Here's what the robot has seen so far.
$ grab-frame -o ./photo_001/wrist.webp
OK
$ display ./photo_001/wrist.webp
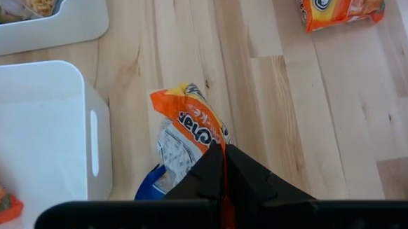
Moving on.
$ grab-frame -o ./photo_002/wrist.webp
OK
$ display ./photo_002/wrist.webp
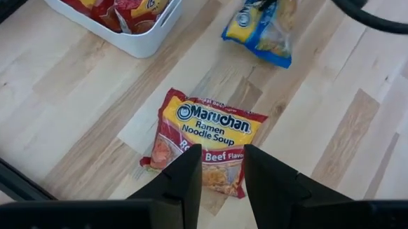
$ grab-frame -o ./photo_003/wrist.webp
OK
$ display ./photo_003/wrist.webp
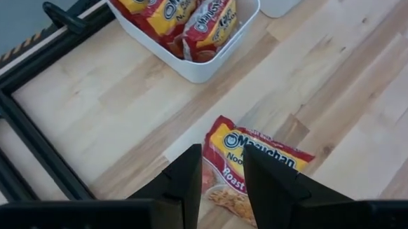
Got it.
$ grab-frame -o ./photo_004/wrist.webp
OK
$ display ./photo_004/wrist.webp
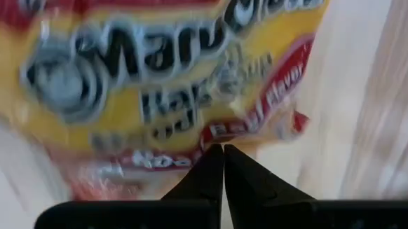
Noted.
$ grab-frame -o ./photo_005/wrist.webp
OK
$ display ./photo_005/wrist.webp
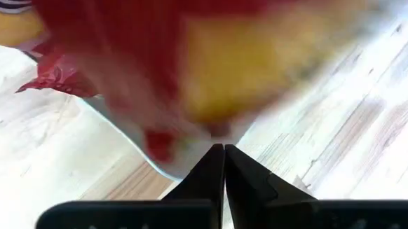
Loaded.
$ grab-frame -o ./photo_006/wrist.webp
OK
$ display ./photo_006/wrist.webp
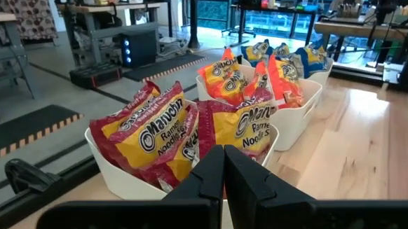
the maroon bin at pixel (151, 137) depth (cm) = 24
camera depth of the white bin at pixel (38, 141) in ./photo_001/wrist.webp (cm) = 25
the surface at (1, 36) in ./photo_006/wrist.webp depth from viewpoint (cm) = 237
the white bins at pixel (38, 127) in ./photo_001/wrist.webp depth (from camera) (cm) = 25
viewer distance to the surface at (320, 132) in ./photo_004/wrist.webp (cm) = 18
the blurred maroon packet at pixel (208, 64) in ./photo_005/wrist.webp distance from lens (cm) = 19
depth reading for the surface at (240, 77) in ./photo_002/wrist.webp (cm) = 35
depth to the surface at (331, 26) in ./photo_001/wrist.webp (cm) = 30
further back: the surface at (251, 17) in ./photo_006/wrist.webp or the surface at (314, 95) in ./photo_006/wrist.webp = surface at (251, 17) in ./photo_006/wrist.webp
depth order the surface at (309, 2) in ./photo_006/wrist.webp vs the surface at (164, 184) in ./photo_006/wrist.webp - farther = surface at (309, 2) in ./photo_006/wrist.webp
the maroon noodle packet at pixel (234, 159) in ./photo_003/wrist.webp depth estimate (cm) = 28
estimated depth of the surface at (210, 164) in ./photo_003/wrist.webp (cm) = 29
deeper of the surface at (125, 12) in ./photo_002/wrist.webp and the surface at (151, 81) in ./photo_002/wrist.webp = surface at (151, 81) in ./photo_002/wrist.webp
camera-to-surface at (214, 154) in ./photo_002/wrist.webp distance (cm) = 28
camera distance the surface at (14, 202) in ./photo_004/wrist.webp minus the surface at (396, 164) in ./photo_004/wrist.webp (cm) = -12
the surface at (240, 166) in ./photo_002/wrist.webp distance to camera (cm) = 29
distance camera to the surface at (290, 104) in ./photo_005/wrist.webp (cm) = 23
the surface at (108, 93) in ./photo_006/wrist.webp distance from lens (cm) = 276
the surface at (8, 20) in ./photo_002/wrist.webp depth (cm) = 31
